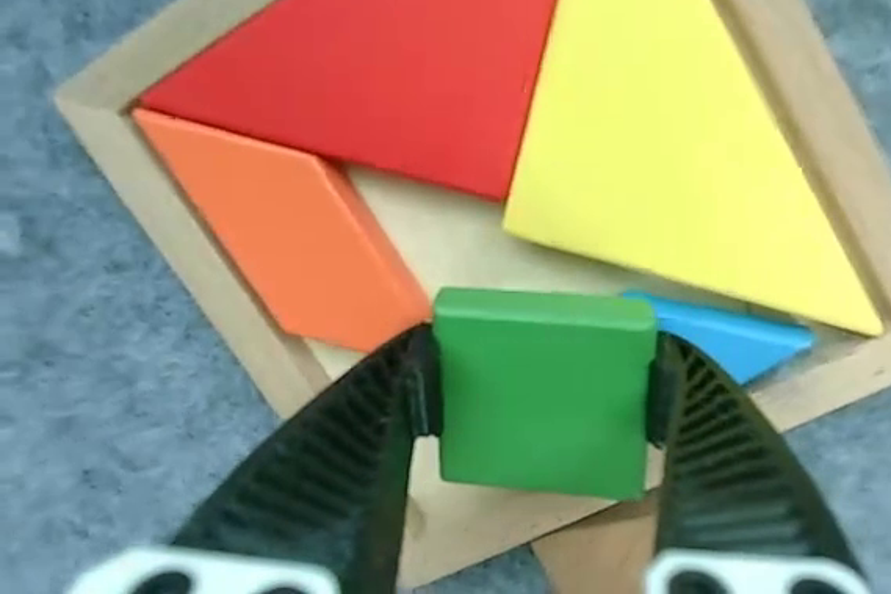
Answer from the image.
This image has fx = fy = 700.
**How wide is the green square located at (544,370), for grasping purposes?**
Approximately 1.3 inches

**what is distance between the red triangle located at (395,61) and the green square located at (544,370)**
Approximately 2.3 inches

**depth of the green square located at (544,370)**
Approximately 4.6 inches

